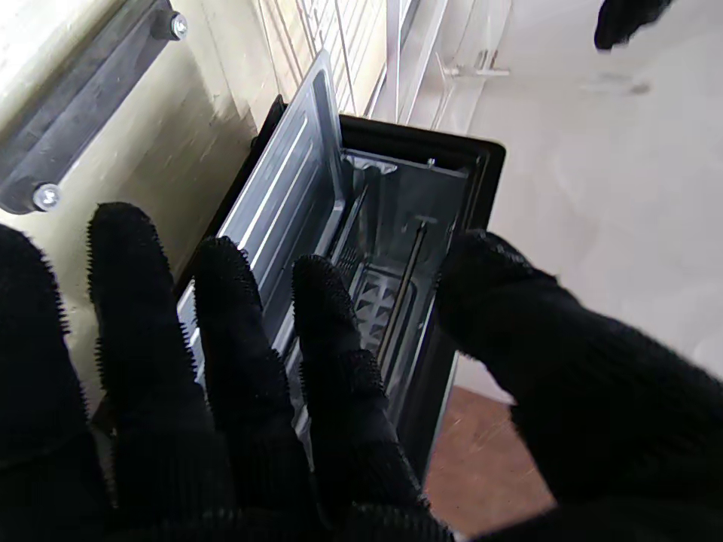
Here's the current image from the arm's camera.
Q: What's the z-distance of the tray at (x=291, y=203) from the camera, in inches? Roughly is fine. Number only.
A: 10
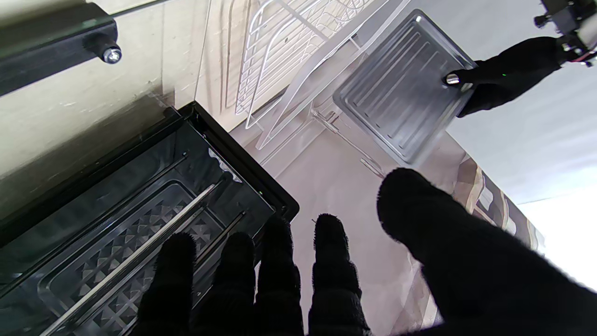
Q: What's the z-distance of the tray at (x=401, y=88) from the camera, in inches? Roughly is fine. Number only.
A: 16
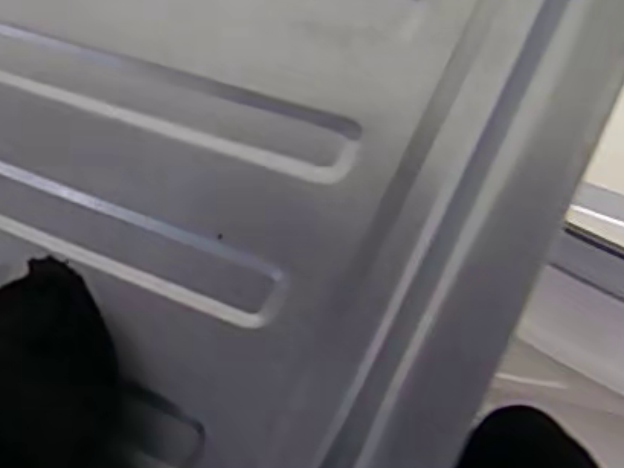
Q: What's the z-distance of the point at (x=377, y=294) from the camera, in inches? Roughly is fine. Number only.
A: 5
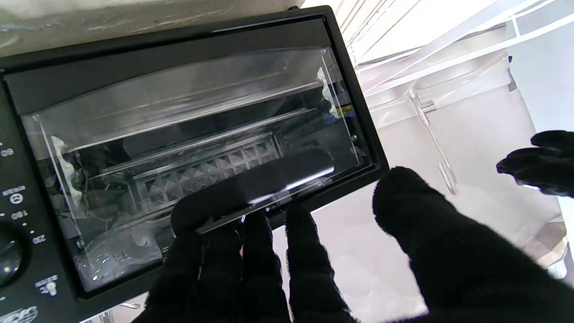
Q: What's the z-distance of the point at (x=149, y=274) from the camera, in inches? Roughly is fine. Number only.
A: 7
